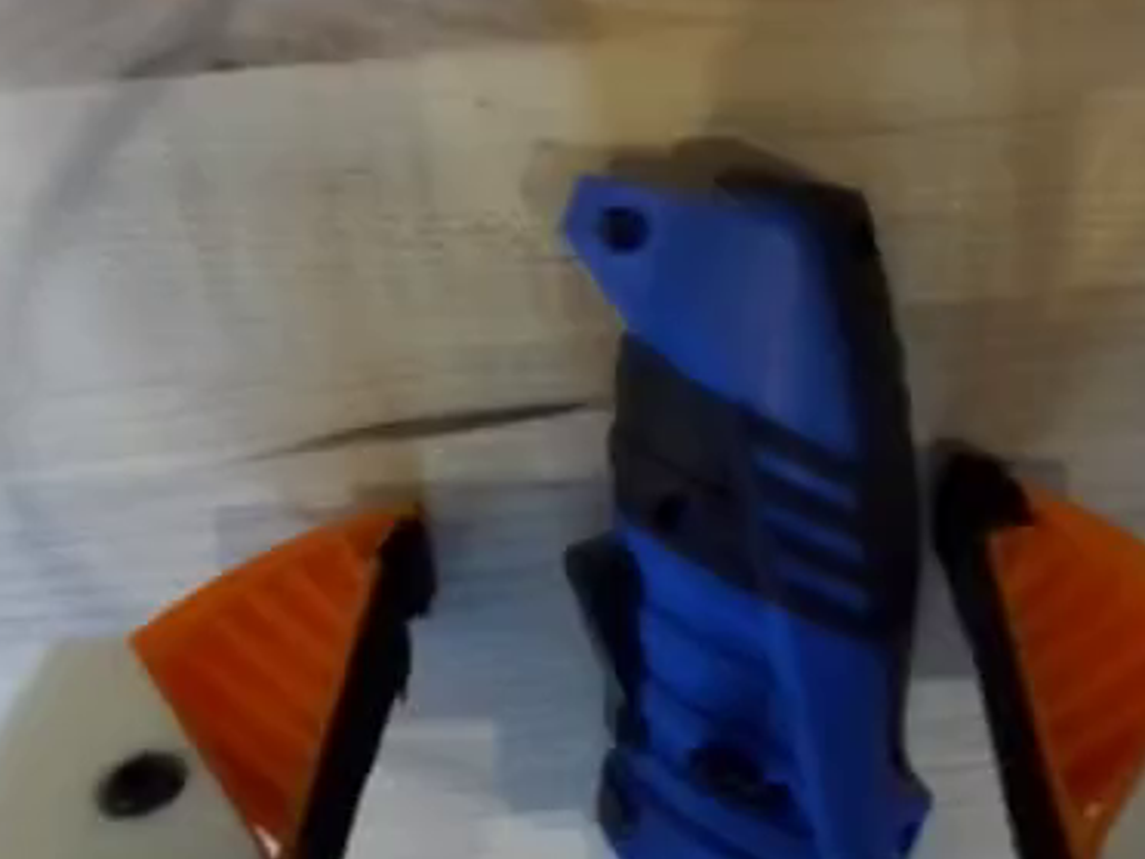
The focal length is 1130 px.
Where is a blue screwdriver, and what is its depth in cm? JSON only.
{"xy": [749, 641], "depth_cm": 19.2}
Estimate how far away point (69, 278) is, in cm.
19.8
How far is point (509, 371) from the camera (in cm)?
20.8
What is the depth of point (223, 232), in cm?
19.8
